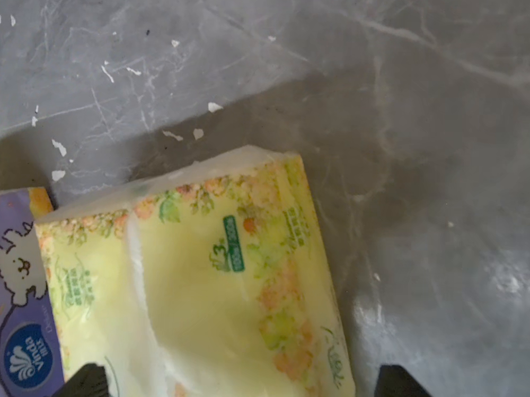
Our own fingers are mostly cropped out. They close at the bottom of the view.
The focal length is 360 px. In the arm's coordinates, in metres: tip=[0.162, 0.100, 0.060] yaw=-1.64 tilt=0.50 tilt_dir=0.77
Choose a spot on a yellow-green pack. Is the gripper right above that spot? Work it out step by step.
Yellow-green pack: pixel (212, 300)
Spot straight below the gripper: (237, 383)
Error right in the picture ≈ -0.008 m
Error up in the picture ≈ 0.019 m
Picture right, in the arm's axes = (cos(yaw), sin(yaw)) = (cos(-1.64), sin(-1.64)) = (-0.069, -0.998)
Picture up, in the arm's axes = (-sin(yaw), cos(yaw)) = (0.998, -0.069)
Move = error right × picture right + error up × picture up = -0.008 × (-0.069, -0.998) + 0.019 × (0.998, -0.069) = (0.020, 0.007) m
New position = tip + move = (0.162, 0.100) + (0.020, 0.007) = (0.182, 0.107) m
Length of the move = √(0.020² + 0.007²) = 0.021 m
Lined up (within 0.02 m)? 0.021 ≥ 0.02, so no
